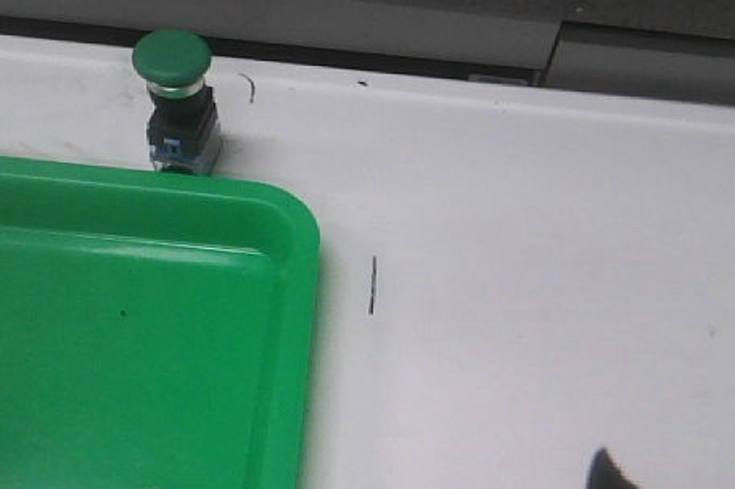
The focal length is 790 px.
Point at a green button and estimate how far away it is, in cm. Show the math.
Position in the image: (171, 58)
Opposite edges: (132, 57), (209, 57)
Apparent size = 209 - 132 = 77 px
Real size ≈ 3.7 cm
Distance = focal length × real size / apparent size = 790 × 3.7 / 77 = 38.0 cm
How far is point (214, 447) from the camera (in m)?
0.357
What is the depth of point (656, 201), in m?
0.467
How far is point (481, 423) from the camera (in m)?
0.378
